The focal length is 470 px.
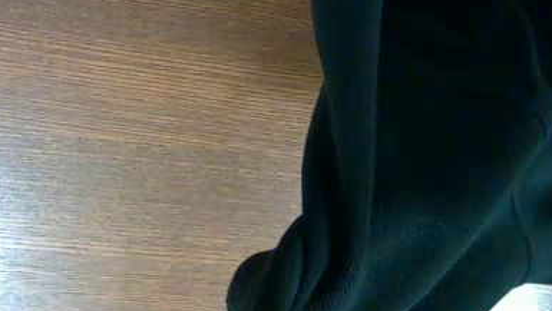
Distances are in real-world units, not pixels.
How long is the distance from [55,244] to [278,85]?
0.156 meters

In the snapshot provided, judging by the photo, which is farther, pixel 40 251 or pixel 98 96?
pixel 40 251

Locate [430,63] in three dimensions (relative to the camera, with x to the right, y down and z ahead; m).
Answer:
(0.076, -0.045, 0.232)

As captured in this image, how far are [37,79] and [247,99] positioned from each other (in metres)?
0.107

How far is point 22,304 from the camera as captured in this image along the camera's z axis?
0.884 feet

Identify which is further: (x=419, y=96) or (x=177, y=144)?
(x=177, y=144)

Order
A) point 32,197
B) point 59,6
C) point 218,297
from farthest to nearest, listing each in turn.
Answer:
point 218,297
point 32,197
point 59,6

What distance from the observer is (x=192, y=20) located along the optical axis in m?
0.233

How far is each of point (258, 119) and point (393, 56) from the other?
0.244ft

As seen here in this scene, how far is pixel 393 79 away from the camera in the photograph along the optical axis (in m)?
0.228

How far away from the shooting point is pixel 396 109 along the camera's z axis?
22.3 cm

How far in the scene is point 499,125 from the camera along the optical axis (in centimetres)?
23.1

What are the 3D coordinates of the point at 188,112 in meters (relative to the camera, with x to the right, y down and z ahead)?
(-0.046, -0.022, 0.245)

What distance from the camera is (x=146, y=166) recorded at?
25.2 centimetres

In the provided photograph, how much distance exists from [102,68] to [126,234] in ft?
0.305

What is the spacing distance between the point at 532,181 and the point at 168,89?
0.656 ft

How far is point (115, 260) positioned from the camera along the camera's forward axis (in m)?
0.266

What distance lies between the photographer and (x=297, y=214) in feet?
0.872

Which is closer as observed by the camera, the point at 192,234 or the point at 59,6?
the point at 59,6

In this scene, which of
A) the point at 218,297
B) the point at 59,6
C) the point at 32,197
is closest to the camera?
the point at 59,6

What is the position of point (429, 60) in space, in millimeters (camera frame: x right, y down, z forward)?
(75, -46, 232)

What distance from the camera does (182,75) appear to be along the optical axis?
240mm

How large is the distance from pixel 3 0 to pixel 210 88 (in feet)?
0.349
